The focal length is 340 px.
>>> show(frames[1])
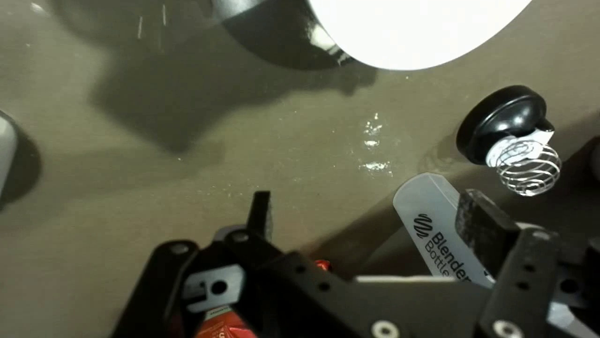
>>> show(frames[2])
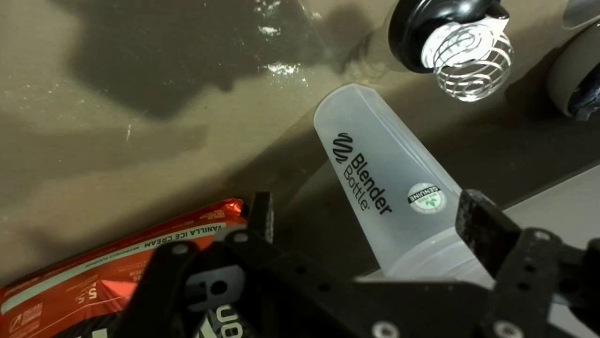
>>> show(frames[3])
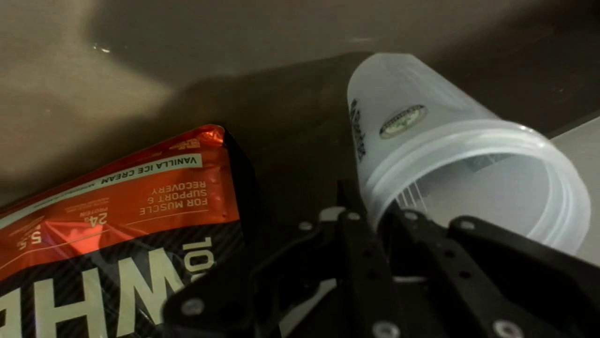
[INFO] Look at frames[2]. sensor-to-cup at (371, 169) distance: 27 cm.
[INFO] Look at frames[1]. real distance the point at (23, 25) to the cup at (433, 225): 37 cm.
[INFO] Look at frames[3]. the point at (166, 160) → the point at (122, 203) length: 5 cm.
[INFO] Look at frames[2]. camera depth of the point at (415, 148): 27 cm.
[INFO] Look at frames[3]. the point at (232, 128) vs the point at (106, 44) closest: The point at (106, 44).
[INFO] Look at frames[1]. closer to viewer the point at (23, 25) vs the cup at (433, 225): The point at (23, 25).
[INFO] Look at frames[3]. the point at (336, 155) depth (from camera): 42 cm.
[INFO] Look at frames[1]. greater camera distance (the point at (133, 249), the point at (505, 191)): The point at (505, 191).
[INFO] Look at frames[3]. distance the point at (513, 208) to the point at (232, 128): 25 cm.
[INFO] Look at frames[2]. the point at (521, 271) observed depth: 9 cm.
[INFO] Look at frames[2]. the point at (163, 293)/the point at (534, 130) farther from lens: The point at (534, 130).
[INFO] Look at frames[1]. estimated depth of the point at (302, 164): 35 cm.
